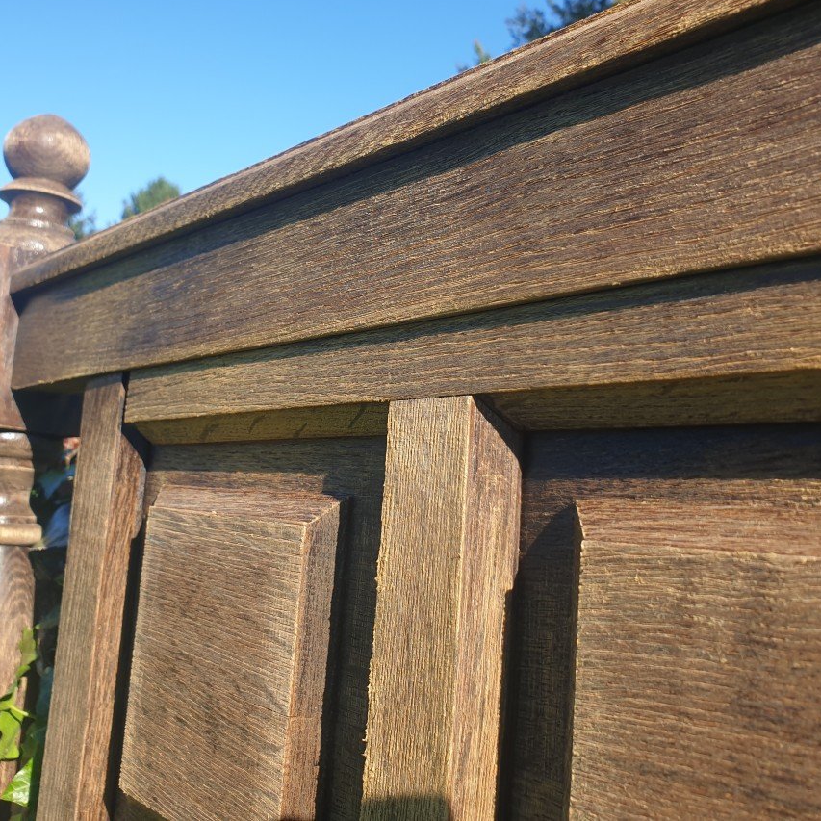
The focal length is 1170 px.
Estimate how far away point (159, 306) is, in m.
0.637
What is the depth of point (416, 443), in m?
0.501
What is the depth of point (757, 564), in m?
0.424
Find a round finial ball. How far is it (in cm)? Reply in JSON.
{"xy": [47, 150], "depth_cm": 78.9}
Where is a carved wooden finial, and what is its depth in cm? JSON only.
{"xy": [40, 185], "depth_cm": 79.2}
